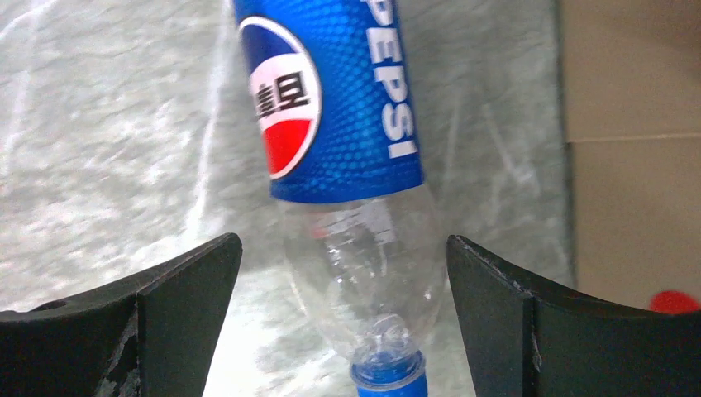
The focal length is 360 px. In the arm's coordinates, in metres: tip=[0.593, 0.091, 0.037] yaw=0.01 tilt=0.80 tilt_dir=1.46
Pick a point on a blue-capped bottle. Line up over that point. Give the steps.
Blue-capped bottle: at (322, 45)
Spot straight below the gripper: (339, 232)
Error right in the picture ~ -0.008 m
Error up in the picture ~ 0.068 m
Picture right, in the arm's axes = (cos(yaw), sin(yaw)) = (cos(0.01), sin(0.01)) = (1.000, 0.010)
Picture up, in the arm's axes = (-sin(yaw), cos(yaw)) = (-0.010, 1.000)
Move = error right * picture right + error up * picture up = -0.008 * (1.000, 0.010) + 0.068 * (-0.010, 1.000) = (-0.009, 0.068) m
Target = tip + move = (0.593, 0.091) + (-0.009, 0.068) = (0.584, 0.159) m
Length of the move = sqrt((-0.009)**2 + 0.068**2) = 0.069 m
Lined up already (within 0.02 m)? 0.069 >= 0.02, so no
